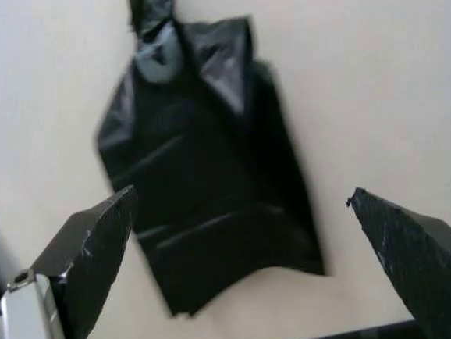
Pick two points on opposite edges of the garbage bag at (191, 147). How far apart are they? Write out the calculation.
Real size ≈ 28.5 cm
Edges: (108, 173), (283, 120)
Size in the image = √((283 − 108)² + (173 − 120)²) = 183 px
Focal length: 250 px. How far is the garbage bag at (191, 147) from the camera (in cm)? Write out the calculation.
Depth = focal length × real size ÷ size in the image = 250 × 28.5 ÷ 183 = 38.9 cm
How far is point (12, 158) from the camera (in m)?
0.574
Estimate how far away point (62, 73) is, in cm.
47.8
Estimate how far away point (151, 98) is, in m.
0.385
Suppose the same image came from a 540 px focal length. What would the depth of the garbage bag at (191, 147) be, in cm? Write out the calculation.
Depth = focal length × real size ÷ size in the image = 540 × 28.5 ÷ 183 = 84.1 cm
